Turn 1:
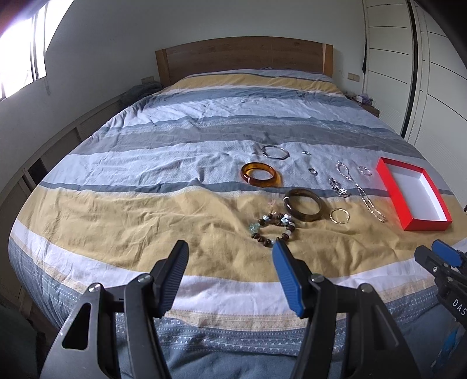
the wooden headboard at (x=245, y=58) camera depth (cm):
138.5
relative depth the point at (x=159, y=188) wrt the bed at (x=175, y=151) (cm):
-10.5
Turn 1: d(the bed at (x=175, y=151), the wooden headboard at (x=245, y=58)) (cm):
157.2
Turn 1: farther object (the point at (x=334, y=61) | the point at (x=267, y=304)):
point at (x=334, y=61)
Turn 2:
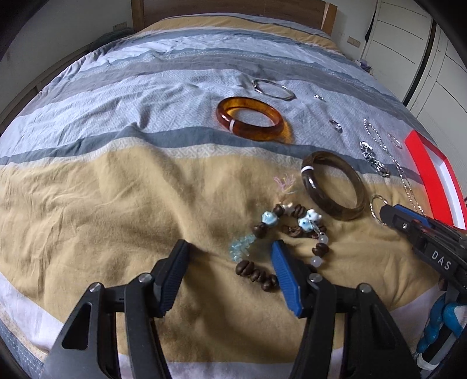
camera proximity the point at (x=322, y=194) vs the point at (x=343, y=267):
point at (x=343, y=267)
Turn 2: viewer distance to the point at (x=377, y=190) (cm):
15.4
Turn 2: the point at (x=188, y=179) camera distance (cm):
12.9
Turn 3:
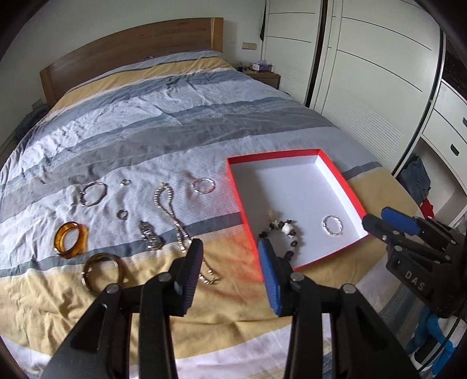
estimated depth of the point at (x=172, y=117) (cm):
48.9
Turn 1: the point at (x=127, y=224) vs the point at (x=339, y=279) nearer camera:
point at (x=339, y=279)
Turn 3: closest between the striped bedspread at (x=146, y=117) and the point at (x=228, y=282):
point at (x=228, y=282)
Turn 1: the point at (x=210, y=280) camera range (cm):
21.1
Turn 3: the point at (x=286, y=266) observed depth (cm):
8.6
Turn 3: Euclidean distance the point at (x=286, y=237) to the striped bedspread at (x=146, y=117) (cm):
55.2
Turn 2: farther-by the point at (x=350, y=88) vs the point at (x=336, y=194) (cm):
16.0
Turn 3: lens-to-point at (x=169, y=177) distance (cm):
32.1
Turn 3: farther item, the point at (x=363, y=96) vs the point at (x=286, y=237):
point at (x=363, y=96)
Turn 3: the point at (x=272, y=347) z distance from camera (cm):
15.3
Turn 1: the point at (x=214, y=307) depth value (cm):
17.9
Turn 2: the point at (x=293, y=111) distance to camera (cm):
20.7
